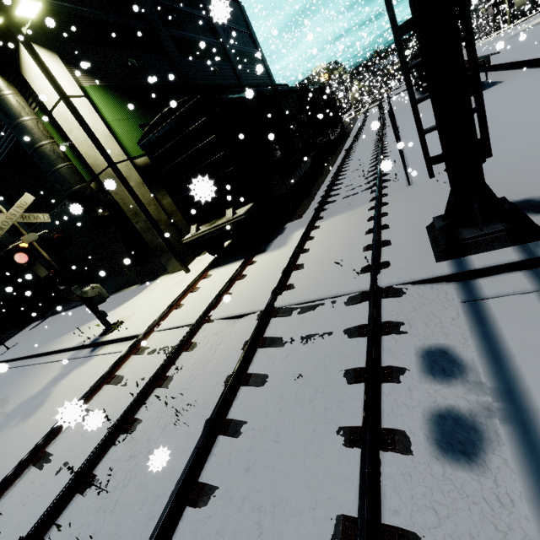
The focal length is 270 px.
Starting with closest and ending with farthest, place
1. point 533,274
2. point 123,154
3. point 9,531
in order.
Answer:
1. point 533,274
2. point 9,531
3. point 123,154

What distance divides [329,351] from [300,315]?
118 cm

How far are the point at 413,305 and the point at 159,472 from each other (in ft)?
13.8

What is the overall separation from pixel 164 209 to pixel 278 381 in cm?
1067

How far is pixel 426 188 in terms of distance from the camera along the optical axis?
7.04 meters

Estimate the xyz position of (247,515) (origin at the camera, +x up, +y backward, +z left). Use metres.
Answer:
(-2.42, -2.65, 0.22)

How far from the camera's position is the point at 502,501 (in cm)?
202

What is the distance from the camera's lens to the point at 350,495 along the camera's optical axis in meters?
2.38

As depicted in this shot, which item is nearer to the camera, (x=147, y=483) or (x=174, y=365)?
(x=147, y=483)

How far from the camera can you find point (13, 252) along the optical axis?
25.1 feet

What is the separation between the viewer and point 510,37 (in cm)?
3547

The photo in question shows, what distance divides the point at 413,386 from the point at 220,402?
2.51 meters

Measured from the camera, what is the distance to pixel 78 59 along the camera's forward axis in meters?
10.5

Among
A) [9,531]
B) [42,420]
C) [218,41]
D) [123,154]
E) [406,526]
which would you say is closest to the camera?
[406,526]

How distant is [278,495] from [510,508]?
1.89m

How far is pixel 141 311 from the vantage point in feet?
32.5

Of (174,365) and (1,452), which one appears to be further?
(1,452)

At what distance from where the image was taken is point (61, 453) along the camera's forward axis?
5082mm

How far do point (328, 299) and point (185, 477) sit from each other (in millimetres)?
3354

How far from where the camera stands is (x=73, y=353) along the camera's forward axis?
10.2m

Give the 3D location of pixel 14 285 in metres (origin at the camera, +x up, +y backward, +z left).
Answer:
(-1.11, -19.16, 18.11)

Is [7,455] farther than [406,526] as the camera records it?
Yes

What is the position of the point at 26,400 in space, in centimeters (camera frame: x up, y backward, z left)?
(-418, -866, 781)
